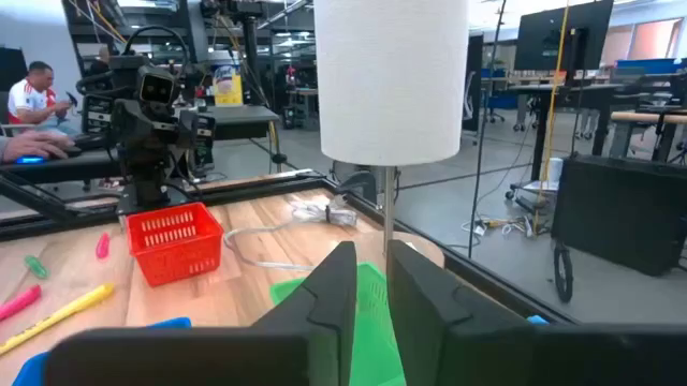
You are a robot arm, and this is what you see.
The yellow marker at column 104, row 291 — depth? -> Around 430 mm
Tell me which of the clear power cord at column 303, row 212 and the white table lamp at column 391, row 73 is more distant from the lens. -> The clear power cord
